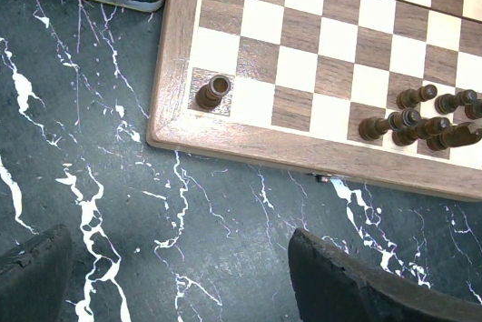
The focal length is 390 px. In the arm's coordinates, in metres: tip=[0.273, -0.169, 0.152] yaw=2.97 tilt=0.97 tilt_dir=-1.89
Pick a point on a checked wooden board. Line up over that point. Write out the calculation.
Checked wooden board: pixel (321, 45)
Spot straight below the gripper: (142, 227)
Offset right in the picture: about 0.129 m
Offset up in the picture: about 0.135 m
Picture right, in the arm's axes = (cos(yaw), sin(yaw)) = (cos(2.97), sin(2.97)) = (-0.985, 0.171)
Picture up, in the arm's axes = (-sin(yaw), cos(yaw)) = (-0.171, -0.985)
Move = offset right * picture right + offset up * picture up = 0.129 * (-0.985, 0.171) + 0.135 * (-0.171, -0.985) = (-0.150, -0.111) m
Target = tip + move = (0.273, -0.169) + (-0.150, -0.111) = (0.123, -0.280) m
Length of the move = sqrt((-0.150)^2 + (-0.111)^2) = 0.187 m
Lined up already (within 0.02 m)? 0.187 >= 0.02, so no
